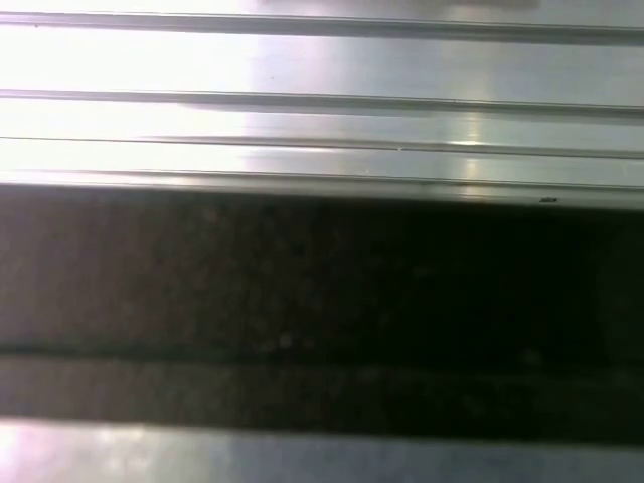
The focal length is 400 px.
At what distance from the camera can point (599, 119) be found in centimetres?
19.7

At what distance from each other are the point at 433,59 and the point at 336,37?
0.161ft

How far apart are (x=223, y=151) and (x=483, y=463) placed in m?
0.180

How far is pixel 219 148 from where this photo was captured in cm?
19.7

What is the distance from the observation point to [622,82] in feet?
0.643

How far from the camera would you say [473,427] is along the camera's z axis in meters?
0.149

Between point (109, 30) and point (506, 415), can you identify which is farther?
point (109, 30)

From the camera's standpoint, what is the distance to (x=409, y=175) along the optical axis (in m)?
0.197

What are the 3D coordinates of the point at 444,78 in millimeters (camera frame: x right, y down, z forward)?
(61, -82, 196)

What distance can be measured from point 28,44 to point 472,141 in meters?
0.226

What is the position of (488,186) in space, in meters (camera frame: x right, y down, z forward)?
(0.083, -0.029, 0.196)

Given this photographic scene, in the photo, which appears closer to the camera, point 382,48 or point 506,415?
point 506,415

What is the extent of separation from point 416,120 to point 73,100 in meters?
0.171

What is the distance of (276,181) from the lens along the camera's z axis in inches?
7.73

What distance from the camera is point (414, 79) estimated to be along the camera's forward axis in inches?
7.72

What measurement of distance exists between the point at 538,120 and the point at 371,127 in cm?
8.3

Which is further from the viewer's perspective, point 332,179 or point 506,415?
point 332,179

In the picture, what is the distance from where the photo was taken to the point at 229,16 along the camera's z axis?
0.196 m

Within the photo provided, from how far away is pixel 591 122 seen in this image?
7.74 inches

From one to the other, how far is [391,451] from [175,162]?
165 millimetres

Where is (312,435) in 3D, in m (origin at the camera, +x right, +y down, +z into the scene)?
(-0.003, 0.079, 0.166)
